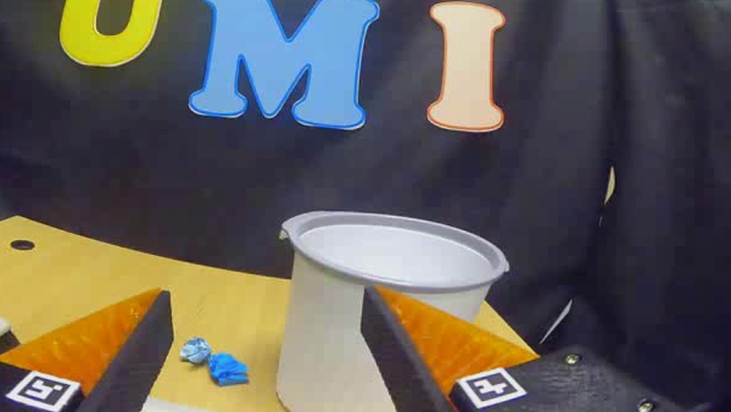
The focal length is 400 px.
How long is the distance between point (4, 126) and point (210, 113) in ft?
1.71

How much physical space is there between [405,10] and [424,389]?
2.580ft

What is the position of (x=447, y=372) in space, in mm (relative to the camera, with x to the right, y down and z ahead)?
(26, 55, 102)

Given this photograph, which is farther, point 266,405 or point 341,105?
point 341,105

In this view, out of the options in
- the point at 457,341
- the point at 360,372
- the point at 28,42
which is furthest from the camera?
the point at 28,42

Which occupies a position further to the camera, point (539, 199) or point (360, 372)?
point (539, 199)

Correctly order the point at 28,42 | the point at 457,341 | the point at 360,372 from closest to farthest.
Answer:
1. the point at 457,341
2. the point at 360,372
3. the point at 28,42

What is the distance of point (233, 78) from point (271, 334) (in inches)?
20.81

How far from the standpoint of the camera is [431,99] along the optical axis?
2.507ft

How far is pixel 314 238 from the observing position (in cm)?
39.7

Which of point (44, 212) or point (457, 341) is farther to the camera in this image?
point (44, 212)

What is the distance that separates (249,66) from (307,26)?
0.15 metres

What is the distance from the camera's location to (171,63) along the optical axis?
640 millimetres

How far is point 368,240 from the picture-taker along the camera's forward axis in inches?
16.85

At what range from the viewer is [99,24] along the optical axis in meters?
0.58

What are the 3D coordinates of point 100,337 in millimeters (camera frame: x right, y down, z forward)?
(-77, 52, 96)

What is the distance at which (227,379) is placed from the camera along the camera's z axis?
41.8cm

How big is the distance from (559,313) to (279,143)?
97.3 cm

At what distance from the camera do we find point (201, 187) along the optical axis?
2.379ft

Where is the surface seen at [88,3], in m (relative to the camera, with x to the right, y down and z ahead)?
(-0.570, -0.470, 0.555)

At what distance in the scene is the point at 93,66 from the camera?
0.60 metres

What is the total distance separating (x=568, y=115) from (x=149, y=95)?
37.16 inches

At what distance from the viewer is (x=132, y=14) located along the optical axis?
0.59 m
